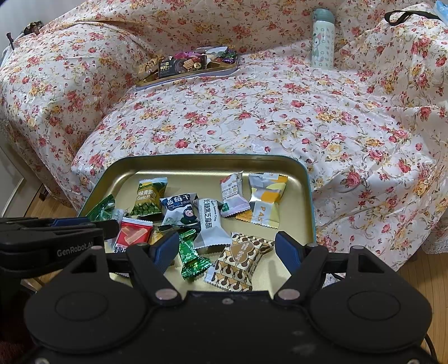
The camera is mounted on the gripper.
What's the distance from my viewpoint to the green candy at [192, 259]?
about 206 mm

Which is farther out, the flowery cloth at [252, 118] or the bottle at [322, 38]?
the bottle

What depth does the camera see the brown pack at [240, 263] at?
about 188 mm

What is the distance between the camera and the spot at [211, 159]?
about 296 mm

Taking 85 mm as the threshold, is the spot at [221, 256] beyond it from the camera? (Y/N)
Y

Please report the distance between the lens and the spot at [209, 186].
about 292 mm

Work out how far the spot at [171, 130] is from the camera's viewpoint.
about 375 mm

Could you figure out which of the spot at [354, 77] and the spot at [67, 288] is farther away?
the spot at [354, 77]

